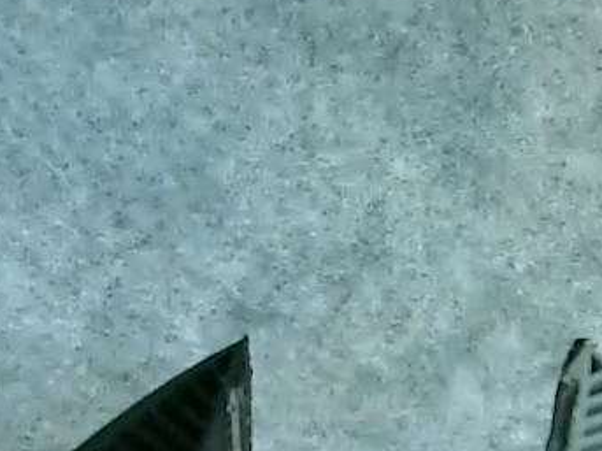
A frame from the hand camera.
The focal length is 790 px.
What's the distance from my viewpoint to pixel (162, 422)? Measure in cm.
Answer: 10.8
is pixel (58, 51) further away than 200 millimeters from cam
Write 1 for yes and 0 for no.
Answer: 0
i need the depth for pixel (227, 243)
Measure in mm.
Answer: 140
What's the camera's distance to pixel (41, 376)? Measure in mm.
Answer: 136
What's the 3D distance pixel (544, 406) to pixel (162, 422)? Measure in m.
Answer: 0.083
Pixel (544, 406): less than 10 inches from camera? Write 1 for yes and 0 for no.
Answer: 1
